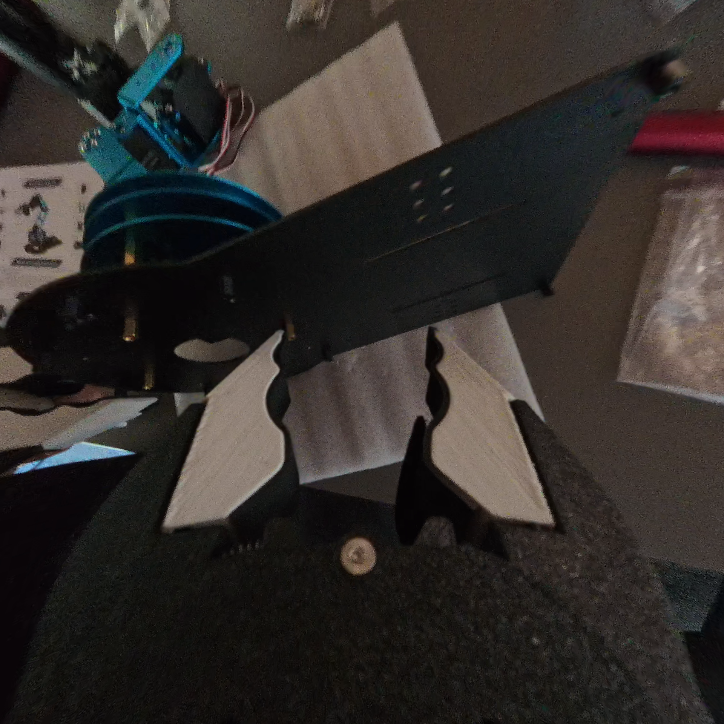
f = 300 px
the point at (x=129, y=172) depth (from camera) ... 19.9 centimeters.
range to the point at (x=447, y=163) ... 9.4 centimeters.
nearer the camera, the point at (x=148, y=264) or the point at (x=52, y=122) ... The point at (x=148, y=264).
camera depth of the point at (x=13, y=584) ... 19.7 centimeters.
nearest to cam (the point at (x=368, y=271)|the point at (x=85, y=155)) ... The point at (x=368, y=271).
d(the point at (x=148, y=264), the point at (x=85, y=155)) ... 20.1 centimeters.
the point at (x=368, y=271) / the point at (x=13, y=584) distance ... 30.1 centimeters.
